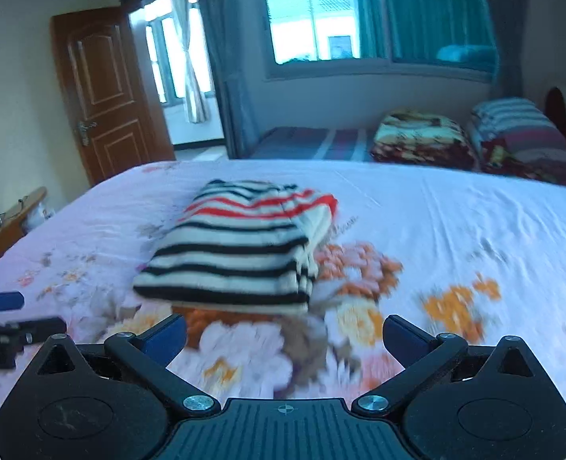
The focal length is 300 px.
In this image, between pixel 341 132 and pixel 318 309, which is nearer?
pixel 318 309

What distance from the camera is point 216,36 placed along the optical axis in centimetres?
165.1

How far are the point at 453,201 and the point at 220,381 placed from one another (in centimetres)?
43.5

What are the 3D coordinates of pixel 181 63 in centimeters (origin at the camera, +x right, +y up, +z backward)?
(-135.6, 223.4, -336.0)

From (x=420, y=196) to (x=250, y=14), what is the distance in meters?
1.93

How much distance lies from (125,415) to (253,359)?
0.15 m

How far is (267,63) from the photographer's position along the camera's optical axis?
1.86 m

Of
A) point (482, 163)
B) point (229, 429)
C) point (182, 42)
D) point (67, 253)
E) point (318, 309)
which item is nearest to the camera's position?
point (229, 429)

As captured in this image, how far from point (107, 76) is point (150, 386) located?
2566 mm

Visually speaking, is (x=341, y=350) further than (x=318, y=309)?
No

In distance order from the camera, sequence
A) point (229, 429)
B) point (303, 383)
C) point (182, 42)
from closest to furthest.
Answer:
point (229, 429)
point (303, 383)
point (182, 42)

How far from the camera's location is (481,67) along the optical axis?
1.49 m

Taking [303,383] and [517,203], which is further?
[517,203]

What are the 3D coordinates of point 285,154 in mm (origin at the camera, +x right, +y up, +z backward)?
(12, 406, -1559)

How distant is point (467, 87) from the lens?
1.51 metres

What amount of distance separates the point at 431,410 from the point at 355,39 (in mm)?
2253

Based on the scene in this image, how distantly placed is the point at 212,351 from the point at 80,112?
229.7cm

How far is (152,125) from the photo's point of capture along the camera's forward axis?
7.598 feet

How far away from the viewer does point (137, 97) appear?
2127mm

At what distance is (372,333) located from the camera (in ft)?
0.65

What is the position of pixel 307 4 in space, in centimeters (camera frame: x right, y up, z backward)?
(16.5, 164.4, -169.4)

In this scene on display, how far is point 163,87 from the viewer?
351.6cm

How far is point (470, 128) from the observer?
148.3cm
